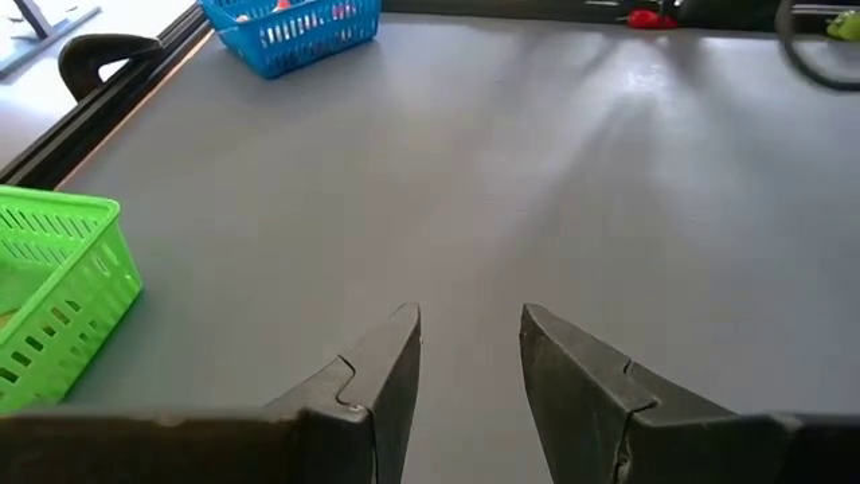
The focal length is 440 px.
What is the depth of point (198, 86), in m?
0.386
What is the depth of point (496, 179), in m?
0.304
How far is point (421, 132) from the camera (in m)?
0.338
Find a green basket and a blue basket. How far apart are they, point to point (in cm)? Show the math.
Green basket: at (70, 277), depth ≈ 19.0 cm
Blue basket: at (293, 35), depth ≈ 37.6 cm
Gap across the image ≈ 20.1 cm
Depth gap = 37.6 − 19.0 = 18.6 cm
Distance = √(gap across the image² + depth gap²) = √(20.1² + 18.6²) = 27.4 cm
